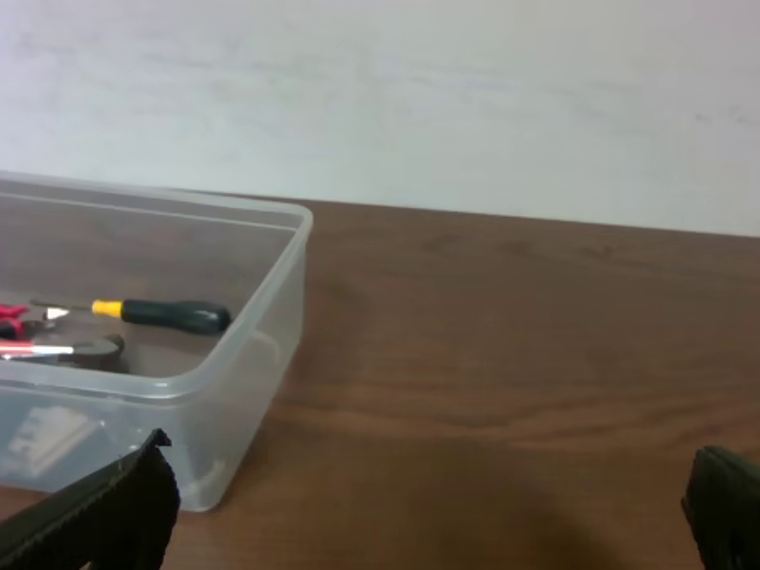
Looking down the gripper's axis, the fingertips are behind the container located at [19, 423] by 11.4 cm.
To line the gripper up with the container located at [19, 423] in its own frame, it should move 17.8 cm left and 7.6 cm down.
